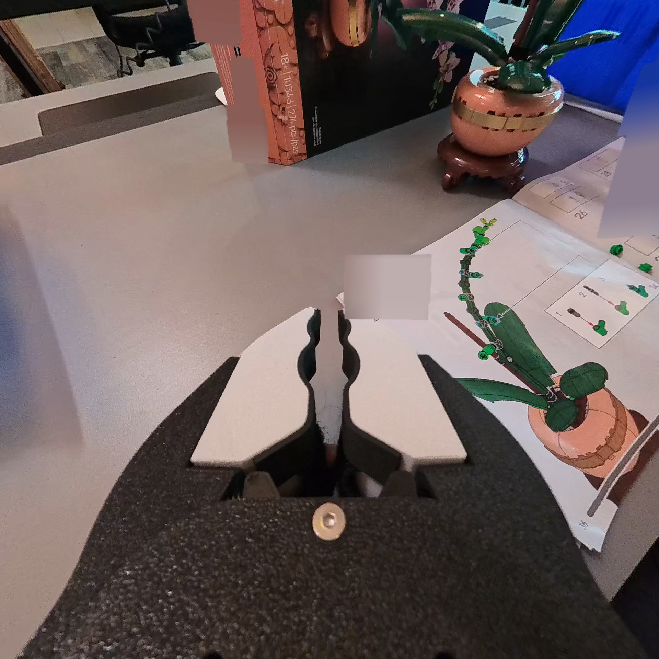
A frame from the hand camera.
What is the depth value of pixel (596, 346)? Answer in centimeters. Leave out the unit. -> 17.4
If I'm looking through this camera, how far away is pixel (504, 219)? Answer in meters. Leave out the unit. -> 0.237
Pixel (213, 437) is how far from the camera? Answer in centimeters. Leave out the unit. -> 6.9
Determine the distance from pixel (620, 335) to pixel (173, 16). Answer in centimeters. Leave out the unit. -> 207.0
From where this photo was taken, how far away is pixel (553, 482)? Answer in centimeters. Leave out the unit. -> 13.5
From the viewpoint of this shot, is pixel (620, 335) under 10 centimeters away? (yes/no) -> No
